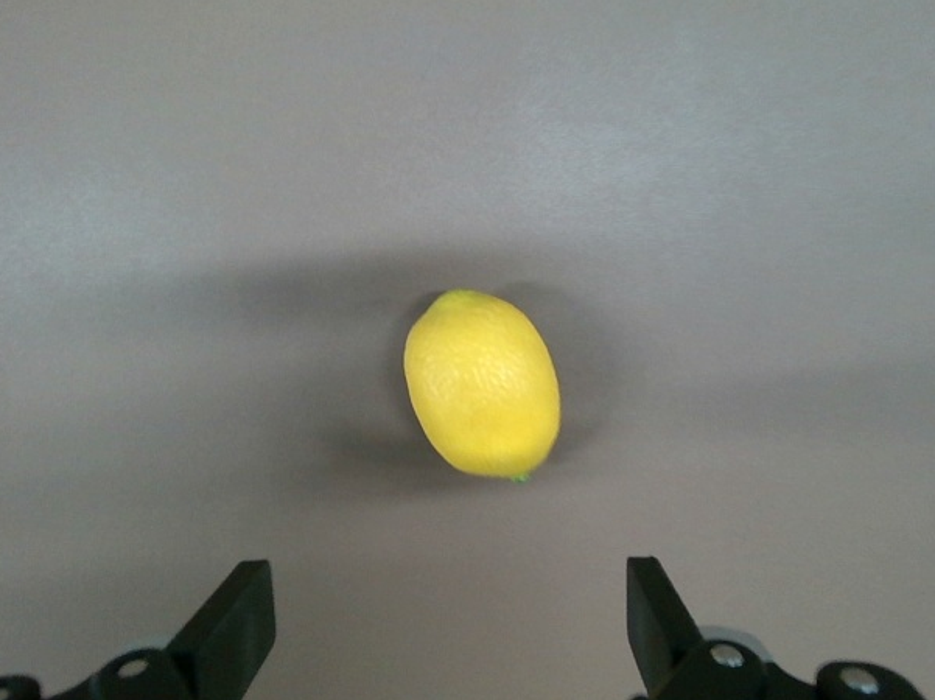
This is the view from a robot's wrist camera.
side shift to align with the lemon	0.7 cm right.
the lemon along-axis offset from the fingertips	8.7 cm.
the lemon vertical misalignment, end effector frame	4.3 cm up.
